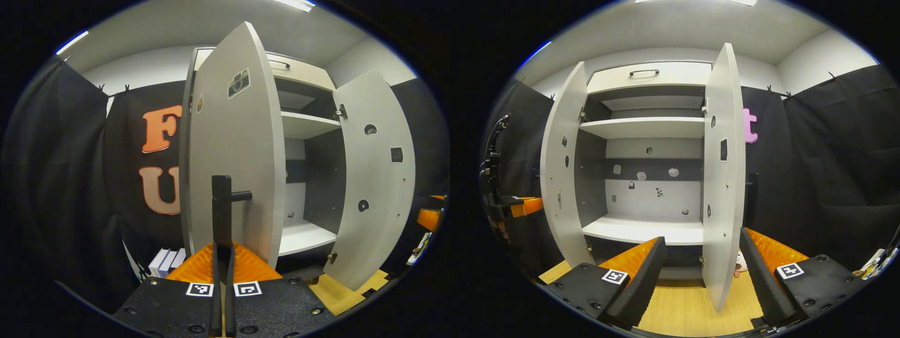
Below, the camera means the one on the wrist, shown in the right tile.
- How much larger is the depth of the spot at pixel (612, 159) than that of the spot at pixel (735, 67) in cm?
- Seen from the camera, the spot at pixel (612, 159) lies further off than the spot at pixel (735, 67) by about 28.0 centimeters.
- quick q: the spot at pixel (724, 225) under 30 centimeters from the cam? True or false?
- true
- Find the distance between the spot at pixel (693, 223) and the camera. Give it in cm.
- The spot at pixel (693, 223) appears at a camera distance of 34.8 centimeters.
- Which of these is closer to the viewer: the spot at pixel (661, 126) or the spot at pixel (684, 117)?
- Of the spot at pixel (684, 117) and the spot at pixel (661, 126), the one nearer the lens is the spot at pixel (684, 117).
- I'd like to know the distance between the spot at pixel (661, 126) and the spot at pixel (684, 117). Give it in cm.
- Between the spot at pixel (661, 126) and the spot at pixel (684, 117), the distance is 5.7 centimeters.
- How far from the camera would you say the spot at pixel (584, 187) is in cm?
- The range from the camera to the spot at pixel (584, 187) is 29.5 centimeters.
